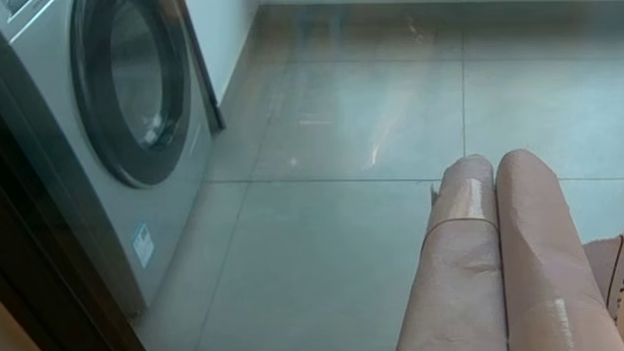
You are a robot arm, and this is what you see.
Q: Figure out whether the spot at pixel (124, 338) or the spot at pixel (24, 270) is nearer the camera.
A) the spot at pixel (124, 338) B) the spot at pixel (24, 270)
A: B
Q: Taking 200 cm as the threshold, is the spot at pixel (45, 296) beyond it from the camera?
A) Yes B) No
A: B
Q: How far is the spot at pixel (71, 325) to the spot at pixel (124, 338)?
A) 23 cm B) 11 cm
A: B
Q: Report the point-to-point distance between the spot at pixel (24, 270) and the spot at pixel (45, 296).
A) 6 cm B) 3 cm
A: A
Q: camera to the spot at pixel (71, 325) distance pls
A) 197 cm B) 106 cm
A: B
